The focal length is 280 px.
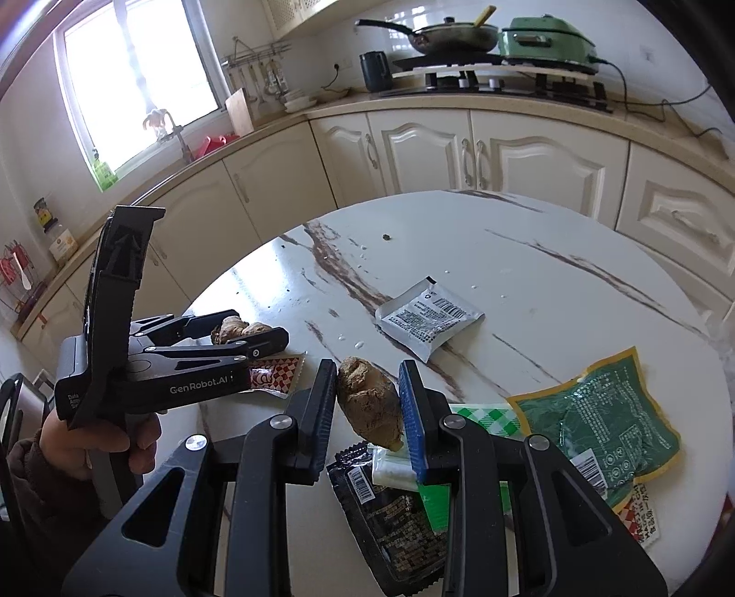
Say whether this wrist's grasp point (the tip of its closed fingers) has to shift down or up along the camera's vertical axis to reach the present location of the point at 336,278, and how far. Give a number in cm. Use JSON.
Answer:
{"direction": "up", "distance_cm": 5.2}

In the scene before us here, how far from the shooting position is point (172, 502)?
44 mm

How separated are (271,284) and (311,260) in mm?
48

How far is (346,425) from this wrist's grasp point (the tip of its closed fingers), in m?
0.05

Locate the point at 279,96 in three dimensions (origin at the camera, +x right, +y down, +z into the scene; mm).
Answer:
(-503, -1181, 1332)

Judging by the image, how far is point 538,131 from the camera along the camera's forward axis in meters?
0.45

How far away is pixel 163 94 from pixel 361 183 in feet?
4.34

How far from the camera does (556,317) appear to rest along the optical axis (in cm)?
16.8

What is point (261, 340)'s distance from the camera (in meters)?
0.19

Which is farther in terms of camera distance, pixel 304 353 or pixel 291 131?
pixel 291 131

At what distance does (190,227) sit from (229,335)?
3.243 feet

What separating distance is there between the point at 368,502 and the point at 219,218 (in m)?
1.15

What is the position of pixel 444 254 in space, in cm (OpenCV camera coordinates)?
(7.2, -3.7, 24.5)

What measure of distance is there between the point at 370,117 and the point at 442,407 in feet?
3.10

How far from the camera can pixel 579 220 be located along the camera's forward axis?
23.4cm

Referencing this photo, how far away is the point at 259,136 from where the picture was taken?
3.156 feet

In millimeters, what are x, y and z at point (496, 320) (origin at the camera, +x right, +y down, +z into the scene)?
(92, 18, 181)

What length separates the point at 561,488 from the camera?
4.6 cm

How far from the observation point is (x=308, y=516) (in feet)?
0.38

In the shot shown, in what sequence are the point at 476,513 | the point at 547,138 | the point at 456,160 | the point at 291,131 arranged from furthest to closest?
the point at 291,131 → the point at 456,160 → the point at 547,138 → the point at 476,513

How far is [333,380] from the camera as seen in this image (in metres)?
0.11

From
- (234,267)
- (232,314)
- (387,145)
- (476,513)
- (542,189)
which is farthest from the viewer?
(387,145)

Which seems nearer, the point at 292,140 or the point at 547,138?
the point at 547,138

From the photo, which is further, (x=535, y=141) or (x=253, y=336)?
(x=535, y=141)

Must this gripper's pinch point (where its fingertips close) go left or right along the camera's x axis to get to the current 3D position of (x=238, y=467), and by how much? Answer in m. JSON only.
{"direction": "left", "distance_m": 0.032}

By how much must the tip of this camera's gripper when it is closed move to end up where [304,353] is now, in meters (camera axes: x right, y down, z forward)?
(-0.045, 0.006, 0.073)

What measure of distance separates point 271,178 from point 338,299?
105.3 cm
